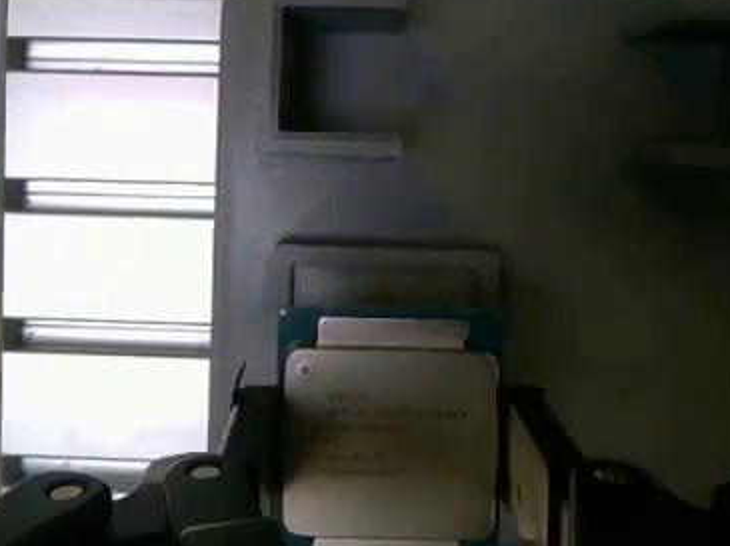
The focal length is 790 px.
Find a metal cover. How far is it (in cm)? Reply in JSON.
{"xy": [391, 433], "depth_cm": 15.4}
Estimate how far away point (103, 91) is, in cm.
22.0
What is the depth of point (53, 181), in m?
0.22
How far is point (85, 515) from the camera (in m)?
0.10
